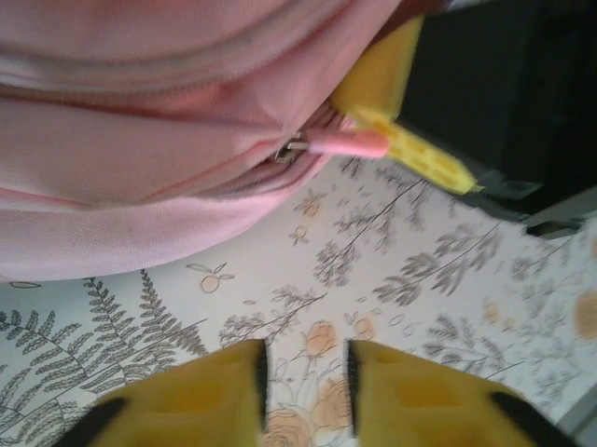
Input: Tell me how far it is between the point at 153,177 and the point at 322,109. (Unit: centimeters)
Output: 7.1cm
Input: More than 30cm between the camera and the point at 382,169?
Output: No
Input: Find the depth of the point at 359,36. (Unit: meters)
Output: 0.111m
